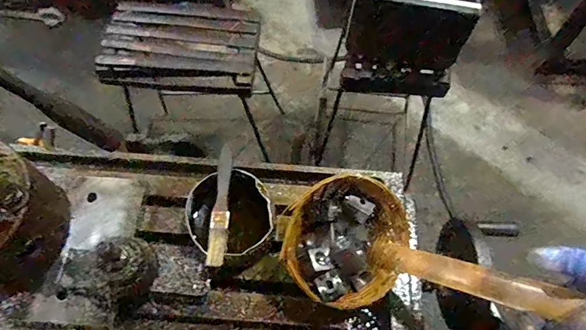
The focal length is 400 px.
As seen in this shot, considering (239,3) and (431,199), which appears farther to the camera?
(239,3)

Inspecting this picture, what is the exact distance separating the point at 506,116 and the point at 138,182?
1.585m

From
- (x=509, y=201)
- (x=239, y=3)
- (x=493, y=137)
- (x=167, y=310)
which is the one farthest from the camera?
(x=239, y=3)

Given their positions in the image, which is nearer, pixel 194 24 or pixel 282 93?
pixel 194 24

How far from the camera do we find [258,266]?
48.9 centimetres

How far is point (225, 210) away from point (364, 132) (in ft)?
3.966

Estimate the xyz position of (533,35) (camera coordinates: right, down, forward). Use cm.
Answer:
(112.4, -60.2, 185.1)

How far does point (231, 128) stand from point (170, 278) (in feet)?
3.702

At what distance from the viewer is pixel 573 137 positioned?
173.7cm

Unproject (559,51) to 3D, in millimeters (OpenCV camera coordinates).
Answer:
(1270, -540, 1890)

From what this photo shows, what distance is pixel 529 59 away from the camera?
6.179ft

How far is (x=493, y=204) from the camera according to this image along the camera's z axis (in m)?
1.457

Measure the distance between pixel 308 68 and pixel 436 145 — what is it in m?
0.627

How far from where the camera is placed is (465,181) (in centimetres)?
149.3

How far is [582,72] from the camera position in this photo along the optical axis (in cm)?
191.7

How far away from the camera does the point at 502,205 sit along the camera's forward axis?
57.20 inches

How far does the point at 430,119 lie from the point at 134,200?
1.401 m

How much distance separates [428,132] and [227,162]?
1316mm

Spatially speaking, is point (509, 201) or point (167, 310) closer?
point (167, 310)

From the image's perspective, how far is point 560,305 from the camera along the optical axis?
0.323 metres

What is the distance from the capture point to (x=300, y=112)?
65.83 inches

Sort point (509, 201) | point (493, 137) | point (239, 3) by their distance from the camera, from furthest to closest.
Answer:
point (239, 3) → point (493, 137) → point (509, 201)

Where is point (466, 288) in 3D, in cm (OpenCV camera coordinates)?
(16.7, 11.8, 38.1)
